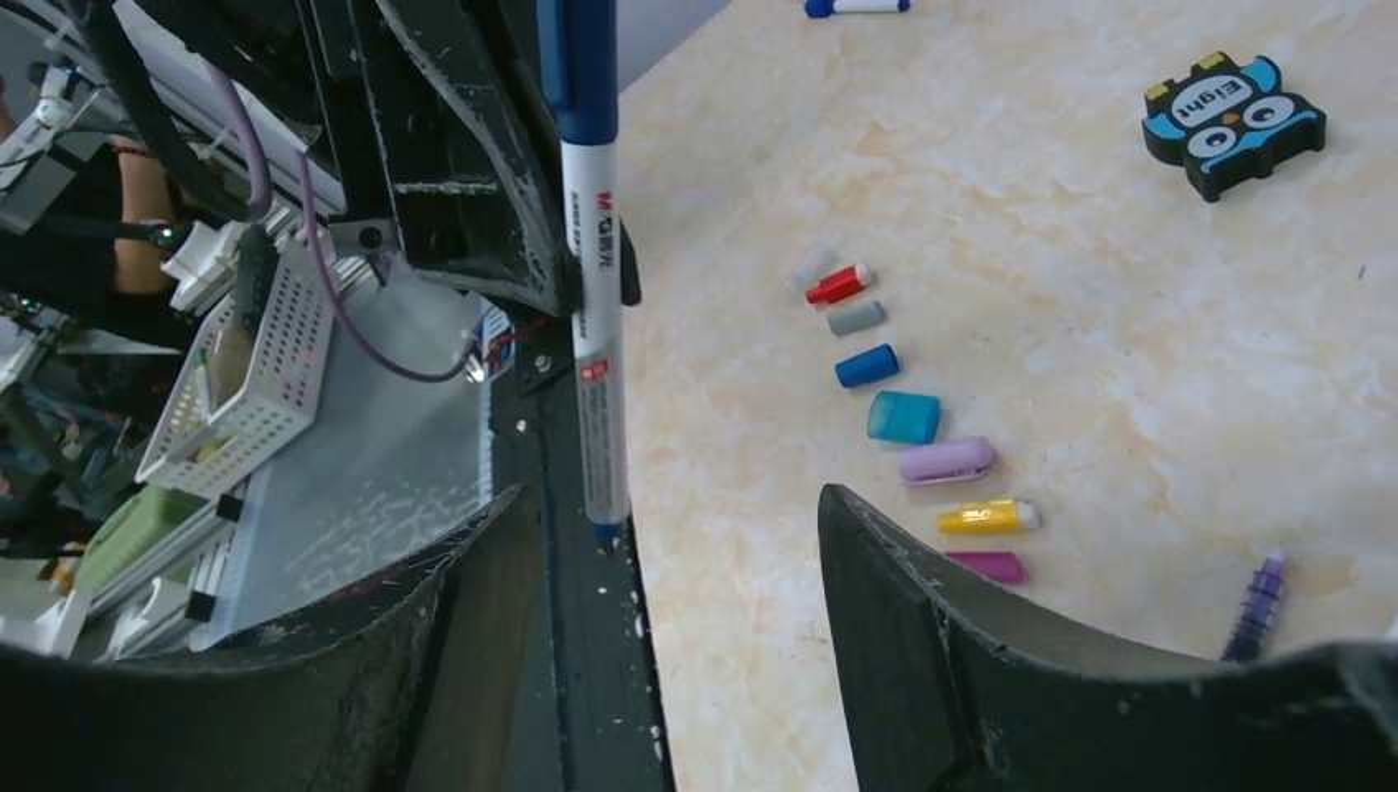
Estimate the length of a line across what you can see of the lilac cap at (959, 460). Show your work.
Physical size ≈ 4.2 cm
Edge pixels: (901, 470), (995, 454)
Apparent size = sqrt((995 - 901)^2 + (470 - 454)^2) = 95 px
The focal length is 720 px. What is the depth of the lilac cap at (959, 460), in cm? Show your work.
Depth = focal length * physical size / apparent size = 720 * 4.2 / 95 = 31.8 cm
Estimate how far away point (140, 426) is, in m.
3.280
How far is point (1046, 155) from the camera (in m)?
0.395
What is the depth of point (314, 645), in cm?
6.8
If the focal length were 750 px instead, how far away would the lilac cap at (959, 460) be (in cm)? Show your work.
Depth = focal length * physical size / apparent size = 750 * 4.2 / 95 = 33.2 cm
